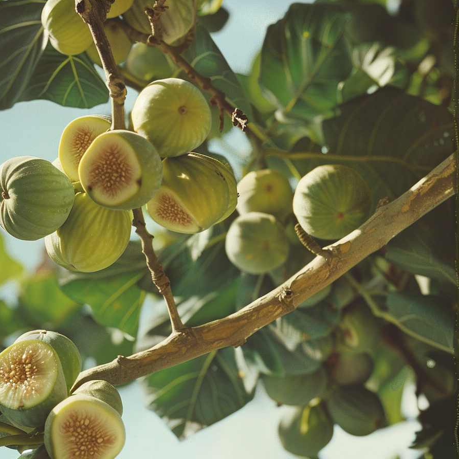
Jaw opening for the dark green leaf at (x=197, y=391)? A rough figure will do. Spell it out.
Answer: eight centimetres
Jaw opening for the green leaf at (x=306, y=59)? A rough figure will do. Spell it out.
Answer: eleven centimetres
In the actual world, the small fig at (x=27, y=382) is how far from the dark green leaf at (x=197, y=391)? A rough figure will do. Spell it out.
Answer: twenty-five centimetres
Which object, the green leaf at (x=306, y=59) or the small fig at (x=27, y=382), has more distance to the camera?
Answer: the green leaf
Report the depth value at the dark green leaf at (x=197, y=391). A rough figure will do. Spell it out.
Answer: sixty-three centimetres
